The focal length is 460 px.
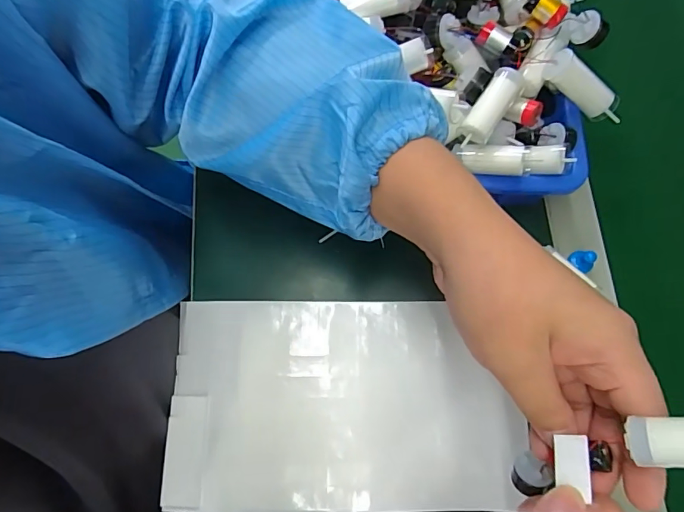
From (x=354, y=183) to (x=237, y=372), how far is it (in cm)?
18.7

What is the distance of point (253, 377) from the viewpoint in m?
0.342

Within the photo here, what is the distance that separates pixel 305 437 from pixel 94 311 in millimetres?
170

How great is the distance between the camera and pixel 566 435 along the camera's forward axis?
0.227 meters

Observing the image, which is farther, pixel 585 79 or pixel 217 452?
pixel 217 452

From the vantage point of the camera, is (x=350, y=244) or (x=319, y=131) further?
(x=350, y=244)

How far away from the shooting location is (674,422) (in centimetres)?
19.5

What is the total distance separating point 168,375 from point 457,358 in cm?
22.0

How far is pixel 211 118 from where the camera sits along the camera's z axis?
280mm

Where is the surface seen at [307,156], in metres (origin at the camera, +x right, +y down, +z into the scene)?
(-0.020, -0.057, 0.263)

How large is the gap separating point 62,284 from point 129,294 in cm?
5.6

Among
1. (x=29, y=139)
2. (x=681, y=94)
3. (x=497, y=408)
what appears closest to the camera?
(x=29, y=139)

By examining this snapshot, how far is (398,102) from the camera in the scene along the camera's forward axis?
238mm

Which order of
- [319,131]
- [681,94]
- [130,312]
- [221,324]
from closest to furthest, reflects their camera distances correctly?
[319,131], [130,312], [221,324], [681,94]

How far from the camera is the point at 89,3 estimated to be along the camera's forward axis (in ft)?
0.666

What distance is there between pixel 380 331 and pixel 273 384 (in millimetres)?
90

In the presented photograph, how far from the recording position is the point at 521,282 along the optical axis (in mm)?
210

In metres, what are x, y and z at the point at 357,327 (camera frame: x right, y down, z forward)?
(0.012, 0.055, 0.352)

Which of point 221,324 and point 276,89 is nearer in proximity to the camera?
point 276,89

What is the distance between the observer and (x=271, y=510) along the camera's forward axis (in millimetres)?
318

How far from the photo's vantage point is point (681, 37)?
946 millimetres

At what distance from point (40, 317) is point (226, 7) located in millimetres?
185

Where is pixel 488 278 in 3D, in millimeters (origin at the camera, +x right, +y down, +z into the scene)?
(69, 11, 215)
